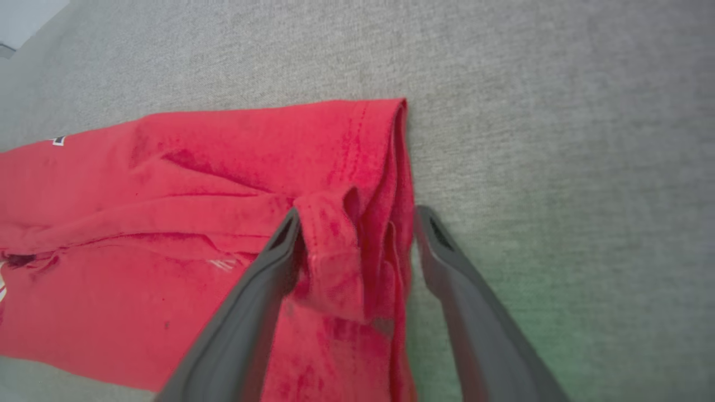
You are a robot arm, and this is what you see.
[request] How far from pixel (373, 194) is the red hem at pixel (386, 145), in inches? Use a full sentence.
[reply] The Euclidean distance from the red hem at pixel (386, 145) to pixel (373, 194) measures 0.7 inches.
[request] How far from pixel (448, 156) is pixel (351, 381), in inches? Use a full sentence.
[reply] The Euclidean distance from pixel (351, 381) to pixel (448, 156) measures 3.5 inches.
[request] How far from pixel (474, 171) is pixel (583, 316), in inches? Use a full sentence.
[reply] The Euclidean distance from pixel (583, 316) to pixel (474, 171) measures 2.2 inches.
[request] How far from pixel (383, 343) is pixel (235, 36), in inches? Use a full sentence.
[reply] The Euclidean distance from pixel (235, 36) to pixel (383, 343) measures 6.8 inches.
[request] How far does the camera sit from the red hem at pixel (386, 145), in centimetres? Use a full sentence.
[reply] From the viewpoint of this photo, the red hem at pixel (386, 145) is 10.2 centimetres away.
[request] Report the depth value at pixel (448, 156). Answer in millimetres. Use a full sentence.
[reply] The camera sees pixel (448, 156) at a depth of 101 millimetres.
